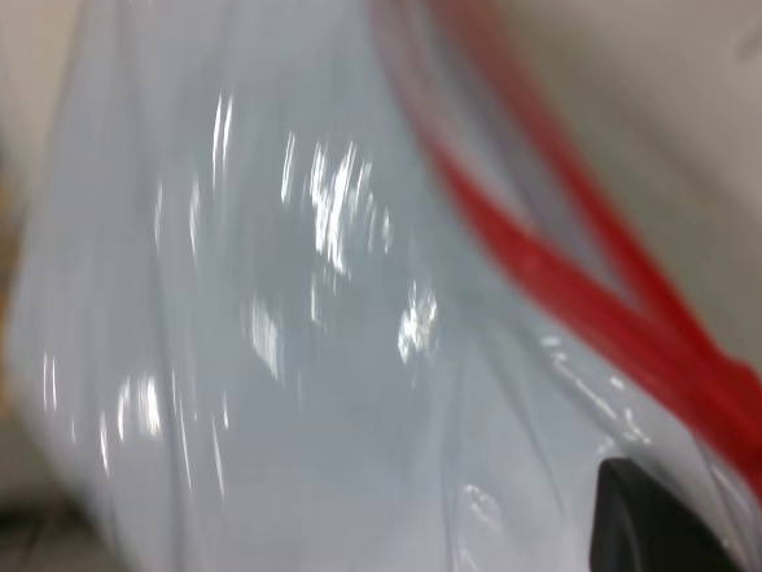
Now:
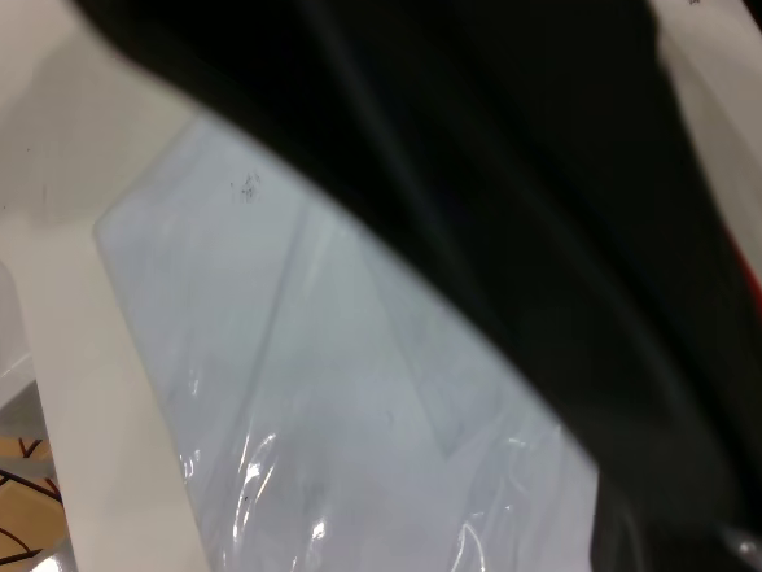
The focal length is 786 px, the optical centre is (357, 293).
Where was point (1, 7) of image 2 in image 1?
out of view
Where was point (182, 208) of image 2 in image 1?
out of view
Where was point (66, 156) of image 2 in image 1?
out of view
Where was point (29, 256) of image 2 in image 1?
out of view
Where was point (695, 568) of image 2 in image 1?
on the gripper
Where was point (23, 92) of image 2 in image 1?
out of view
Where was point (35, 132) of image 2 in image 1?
out of view
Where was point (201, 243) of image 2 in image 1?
out of view
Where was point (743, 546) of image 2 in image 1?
on the gripper
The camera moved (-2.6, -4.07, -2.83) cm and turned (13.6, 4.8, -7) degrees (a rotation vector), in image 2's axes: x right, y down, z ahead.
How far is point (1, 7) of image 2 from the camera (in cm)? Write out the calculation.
In image 1: out of view, so can't triangulate
Estimated depth ≈ 48.2 cm
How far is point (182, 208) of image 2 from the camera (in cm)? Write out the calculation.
In image 1: out of view, so can't triangulate
Estimated depth ≈ 35.2 cm
